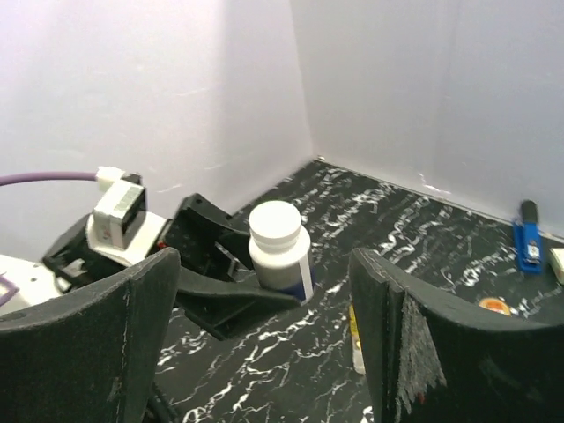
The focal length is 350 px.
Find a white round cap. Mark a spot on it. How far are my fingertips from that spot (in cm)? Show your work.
Where the fingertips would meet: at (263, 253), depth ≈ 14.9 cm
White round cap: at (275, 220), depth ≈ 26.2 cm
Forward = object depth - fingertip depth = 26.2 - 14.9 = 11.3 cm
Right of the fingertips ≈ 0.3 cm
Down from the fingertips ≈ -1.2 cm
Total distance = √(forward² + right² + down²) = √(11.3² + 0.3² + (-1.2)²) = 11.4 cm
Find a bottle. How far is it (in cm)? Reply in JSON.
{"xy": [278, 244], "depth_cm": 25.6}
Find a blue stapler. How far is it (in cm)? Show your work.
Pixel: (525, 228)
Edges: (515, 239), (539, 236)
Apparent size = √((539 - 515)² + (239 - 236)²) = 24 px
True size ≈ 4.7 cm
Depth = focal length · true size / apparent size = 350 · 4.7 / 24 = 68.5 cm
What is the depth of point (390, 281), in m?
0.100
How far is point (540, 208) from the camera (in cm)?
69.4
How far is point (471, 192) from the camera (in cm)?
78.8
